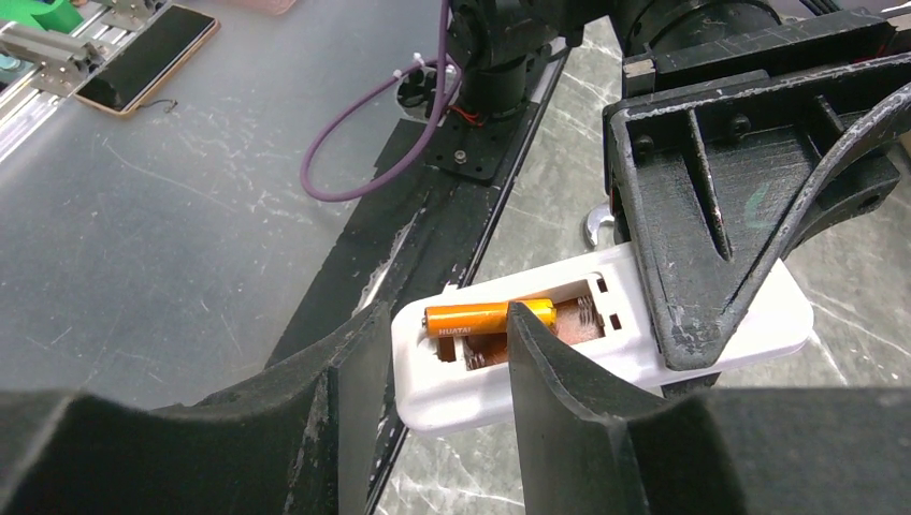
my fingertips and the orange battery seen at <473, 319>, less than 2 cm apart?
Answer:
yes
